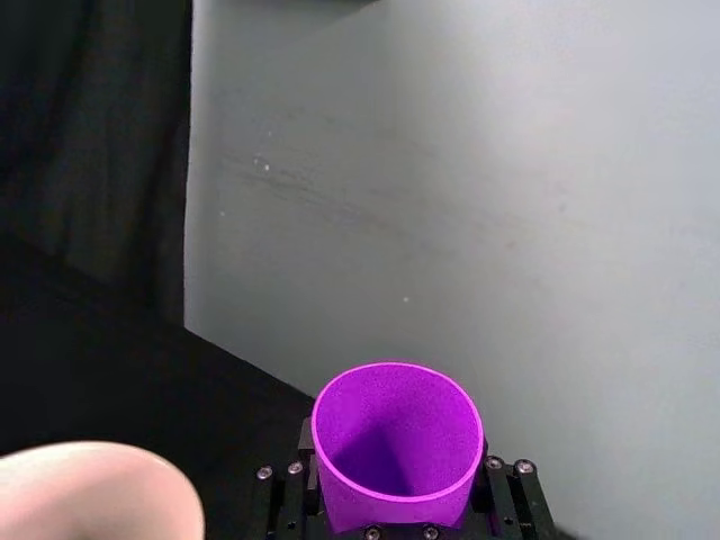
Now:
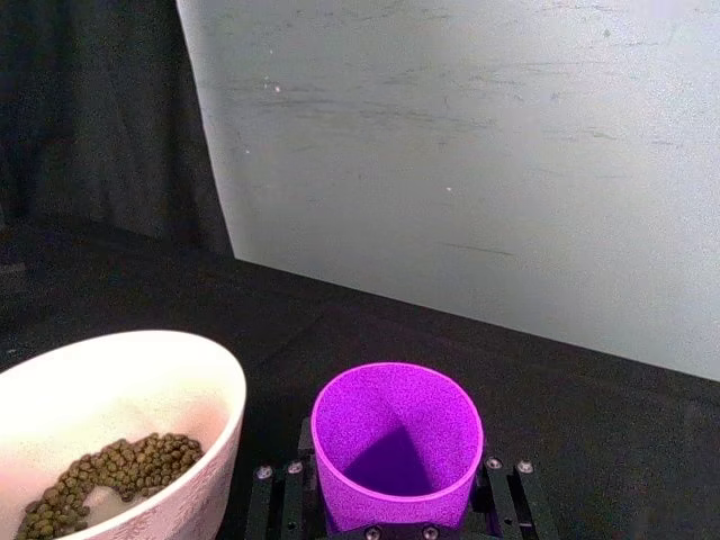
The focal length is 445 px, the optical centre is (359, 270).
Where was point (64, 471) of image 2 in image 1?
out of view
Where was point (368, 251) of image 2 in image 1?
[317, 335]
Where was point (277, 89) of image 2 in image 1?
[266, 167]
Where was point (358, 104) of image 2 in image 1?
[338, 202]
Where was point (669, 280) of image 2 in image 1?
[580, 426]
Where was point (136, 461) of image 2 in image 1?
out of view
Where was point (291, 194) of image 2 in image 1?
[256, 264]
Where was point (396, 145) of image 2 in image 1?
[365, 248]
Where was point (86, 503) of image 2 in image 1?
out of view
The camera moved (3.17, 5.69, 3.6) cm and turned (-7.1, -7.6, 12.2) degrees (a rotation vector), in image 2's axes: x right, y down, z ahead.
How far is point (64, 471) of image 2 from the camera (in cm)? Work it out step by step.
In image 1: out of view, so can't triangulate
Estimated depth ≈ 23.6 cm
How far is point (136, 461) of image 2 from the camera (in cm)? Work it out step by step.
In image 1: out of view, so can't triangulate
Estimated depth ≈ 24.6 cm
